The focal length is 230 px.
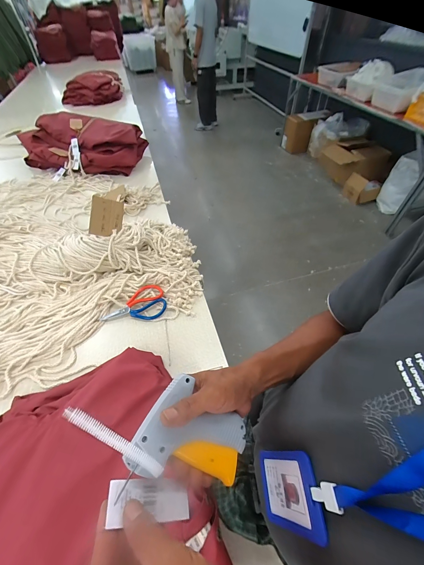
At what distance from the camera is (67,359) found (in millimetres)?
587

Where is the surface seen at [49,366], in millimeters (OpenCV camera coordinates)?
(-403, 209, 576)

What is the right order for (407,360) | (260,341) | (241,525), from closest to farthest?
(407,360)
(241,525)
(260,341)

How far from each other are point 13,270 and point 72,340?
0.340 metres

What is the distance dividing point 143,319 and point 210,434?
44.9 cm

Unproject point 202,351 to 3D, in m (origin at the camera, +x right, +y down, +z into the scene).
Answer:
(-0.024, 0.178, 0.594)

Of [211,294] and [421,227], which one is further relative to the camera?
[211,294]

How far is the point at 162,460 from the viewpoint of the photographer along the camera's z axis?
22.0 centimetres

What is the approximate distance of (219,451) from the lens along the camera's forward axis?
0.840 feet

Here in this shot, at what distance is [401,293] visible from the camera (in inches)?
8.41

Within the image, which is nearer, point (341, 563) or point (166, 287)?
point (341, 563)

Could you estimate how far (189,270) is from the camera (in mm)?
741

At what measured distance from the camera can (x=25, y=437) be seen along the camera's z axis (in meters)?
0.394

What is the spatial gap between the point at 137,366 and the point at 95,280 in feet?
1.225

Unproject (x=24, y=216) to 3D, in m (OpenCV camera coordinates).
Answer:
(-0.770, -0.269, 0.950)

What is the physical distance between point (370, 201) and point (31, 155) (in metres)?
2.703

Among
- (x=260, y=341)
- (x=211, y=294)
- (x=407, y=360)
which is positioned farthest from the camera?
(x=211, y=294)

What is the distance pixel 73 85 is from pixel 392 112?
252.0cm

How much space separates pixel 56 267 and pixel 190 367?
0.522 m

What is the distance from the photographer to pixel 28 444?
15.30 inches

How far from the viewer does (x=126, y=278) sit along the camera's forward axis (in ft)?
2.295

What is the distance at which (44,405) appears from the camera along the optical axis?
45.2 cm
